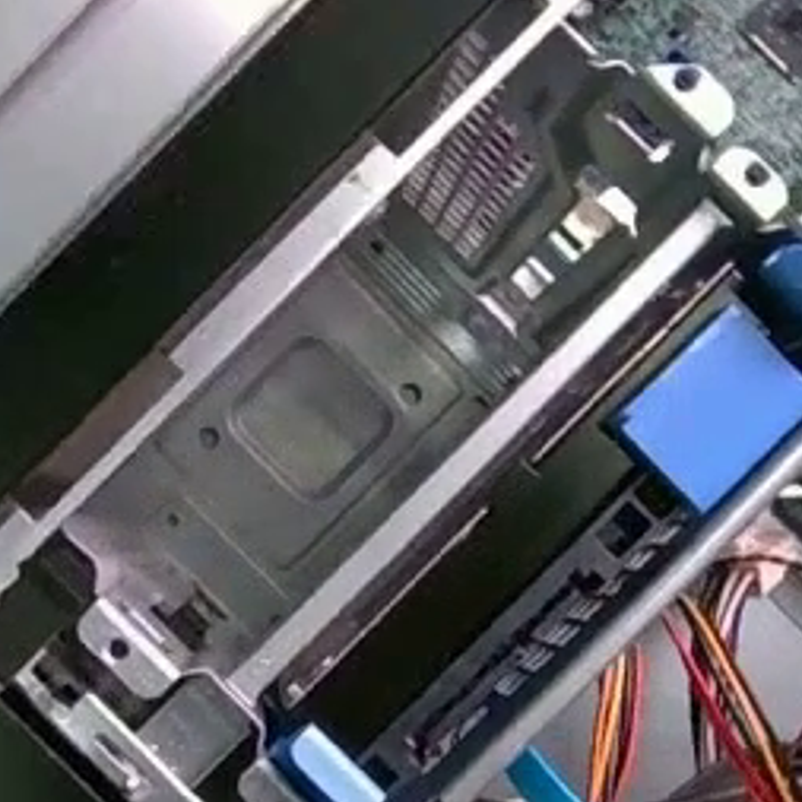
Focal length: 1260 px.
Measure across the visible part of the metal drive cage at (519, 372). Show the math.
Real size ≈ 8.5 cm
Edges: (332, 188), (709, 560)
Size in pixels = sqrt((709 - 332)^2 + (560 - 188)^2) = 530 px
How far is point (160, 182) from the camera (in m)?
0.18
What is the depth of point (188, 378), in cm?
18.5
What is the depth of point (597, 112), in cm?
20.8
